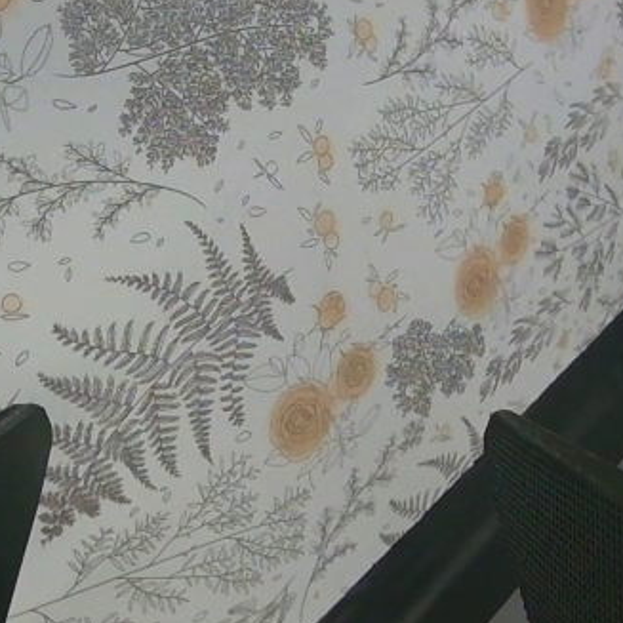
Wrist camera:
Along the approach axis, how far is the floral cover at pixel column 170, row 157 ahead of the jaws?
[A] 17.1 cm
[B] 35.5 cm
[A] 17.1 cm

The floral cover at pixel column 170, row 157 is on the left or the right of the end effector?
[A] left
[B] right
[A] left

